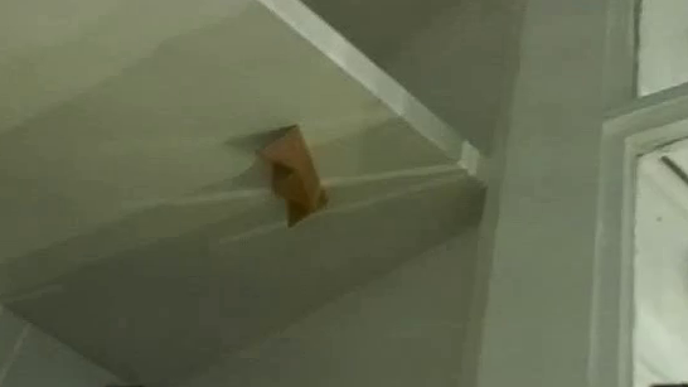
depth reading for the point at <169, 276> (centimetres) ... 68.2
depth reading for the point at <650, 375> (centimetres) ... 49.4
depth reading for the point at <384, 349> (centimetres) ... 59.1
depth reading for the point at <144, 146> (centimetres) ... 58.6
